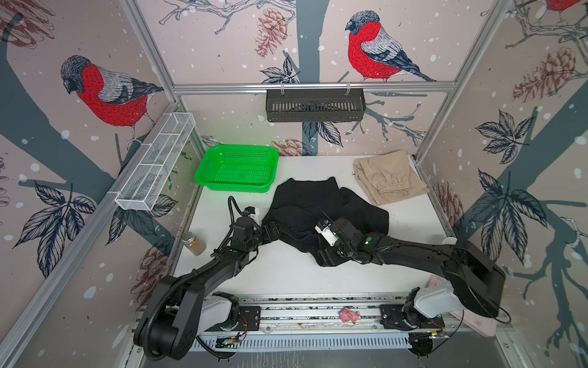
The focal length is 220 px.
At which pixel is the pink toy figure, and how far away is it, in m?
(346, 315), 0.724 m
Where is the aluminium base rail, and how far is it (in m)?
(344, 322), 0.737 m
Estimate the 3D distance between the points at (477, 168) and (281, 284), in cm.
85.1
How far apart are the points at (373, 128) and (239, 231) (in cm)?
83.0
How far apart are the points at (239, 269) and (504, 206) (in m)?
0.86
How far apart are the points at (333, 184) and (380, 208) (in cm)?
24.2
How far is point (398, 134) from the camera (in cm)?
116.3
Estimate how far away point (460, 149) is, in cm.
92.7
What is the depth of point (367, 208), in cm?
99.6
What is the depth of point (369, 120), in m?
1.10
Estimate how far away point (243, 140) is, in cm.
119.9
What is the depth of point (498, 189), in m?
0.74
